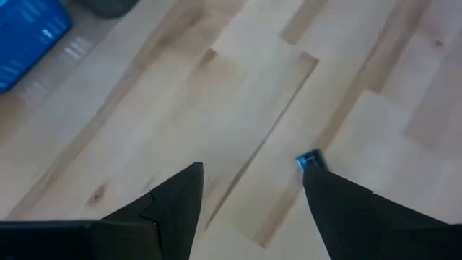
**Question:** teleop check: sideways distance from claw to the blue tray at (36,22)?
A. left 167 mm
B. right 167 mm
**Answer:** A

**Question:** How far does the TCP still need to travel forward to reach the level of the blue tray?
A. 106 mm
B. 66 mm
**Answer:** A

